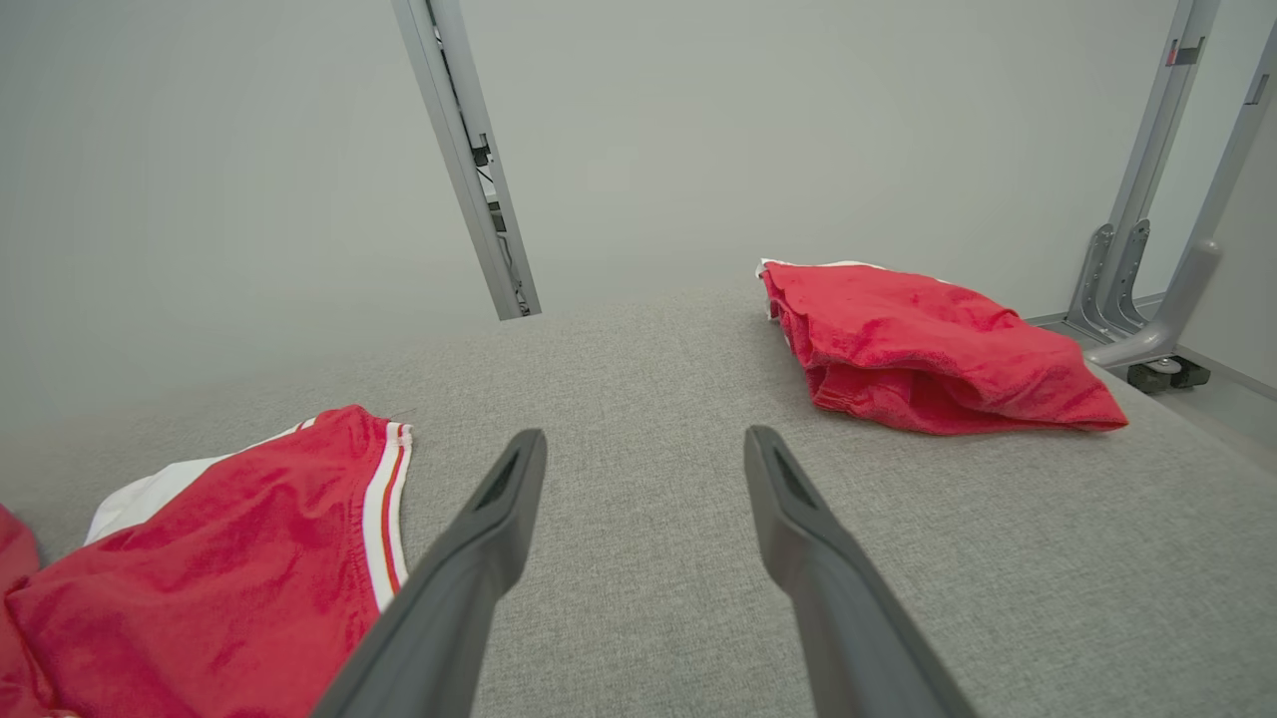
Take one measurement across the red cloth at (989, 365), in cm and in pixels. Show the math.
Real span ~ 15.1 cm
Edge pixels: (783, 330), (1104, 385)
Span in the image = sqrt((1104 - 783)**2 + (385 - 330)**2) = 326 px
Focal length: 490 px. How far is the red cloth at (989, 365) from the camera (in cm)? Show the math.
Distance = focal length * real span / span in the image = 490 * 15.1 / 326 = 22.7 cm
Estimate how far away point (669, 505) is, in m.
0.218
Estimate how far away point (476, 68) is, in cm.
59.6
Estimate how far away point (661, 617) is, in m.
0.175
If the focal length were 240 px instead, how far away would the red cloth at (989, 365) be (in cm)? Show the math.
Distance = focal length * real span / span in the image = 240 * 15.1 / 326 = 11.1 cm
